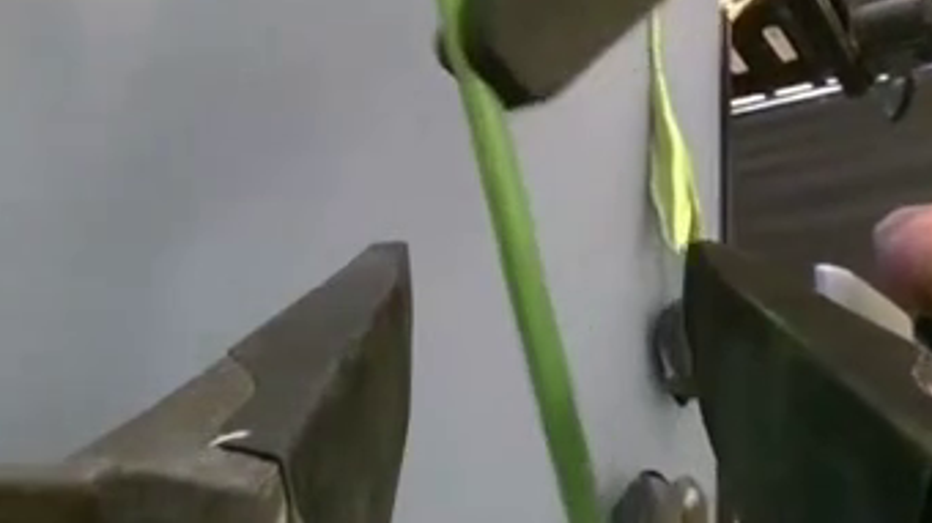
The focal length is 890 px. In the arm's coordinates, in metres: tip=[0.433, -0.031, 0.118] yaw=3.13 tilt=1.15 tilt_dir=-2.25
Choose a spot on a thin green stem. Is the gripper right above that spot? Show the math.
Thin green stem: pixel (500, 190)
Spot straight below the gripper: (51, 383)
Offset right in the image ≈ -0.014 m (as if seen from straight overhead; perspective puts the point's pixel right of the landing spot)
Offset up in the image ≈ 0.008 m
Image right, in the arm's axes = (cos(yaw), sin(yaw)) = (cos(3.13), sin(3.13)) = (-1.000, 0.012)
Image up, in the arm's axes = (-sin(yaw), cos(yaw)) = (-0.012, -1.000)
Move = offset right * image right + offset up * image up = -0.014 * (-1.000, 0.012) + 0.008 * (-0.012, -1.000) = (0.014, -0.008) m
Target = tip + move = (0.433, -0.031) + (0.014, -0.008) = (0.447, -0.039) m
Distance to move = sqrt(0.014^2 + (-0.008)^2) = 0.016 m
Lined up (within 0.02 m)? 0.016 < 0.02, so yes
